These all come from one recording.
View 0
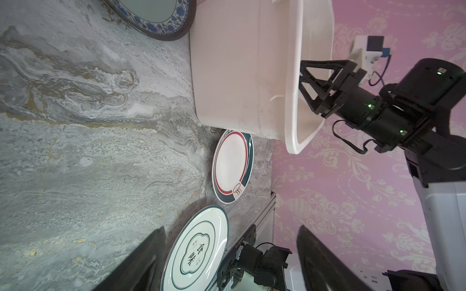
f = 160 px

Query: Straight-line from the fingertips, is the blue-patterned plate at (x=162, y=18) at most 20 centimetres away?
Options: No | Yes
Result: No
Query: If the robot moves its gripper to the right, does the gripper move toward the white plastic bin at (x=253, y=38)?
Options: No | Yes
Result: Yes
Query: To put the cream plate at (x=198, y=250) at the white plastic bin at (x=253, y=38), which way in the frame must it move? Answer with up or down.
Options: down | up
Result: up
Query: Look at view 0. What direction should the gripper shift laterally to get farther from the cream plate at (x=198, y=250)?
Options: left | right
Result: right
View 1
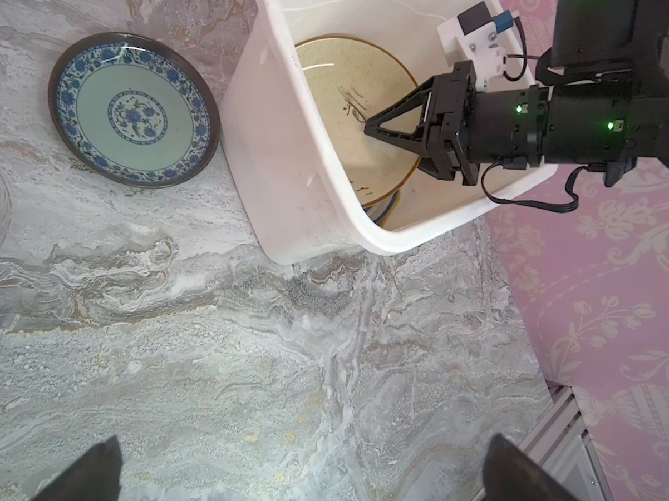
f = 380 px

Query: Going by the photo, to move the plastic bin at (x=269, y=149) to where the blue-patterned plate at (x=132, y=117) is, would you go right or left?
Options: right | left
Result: left
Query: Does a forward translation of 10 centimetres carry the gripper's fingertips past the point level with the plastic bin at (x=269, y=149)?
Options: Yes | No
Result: No
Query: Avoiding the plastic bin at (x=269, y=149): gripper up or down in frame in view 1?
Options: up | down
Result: down
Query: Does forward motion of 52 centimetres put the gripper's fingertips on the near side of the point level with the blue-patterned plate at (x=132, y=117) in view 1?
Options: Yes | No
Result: No
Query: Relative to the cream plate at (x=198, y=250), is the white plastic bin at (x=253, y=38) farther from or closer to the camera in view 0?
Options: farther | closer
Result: closer
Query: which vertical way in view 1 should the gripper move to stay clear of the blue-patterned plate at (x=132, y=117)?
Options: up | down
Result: down
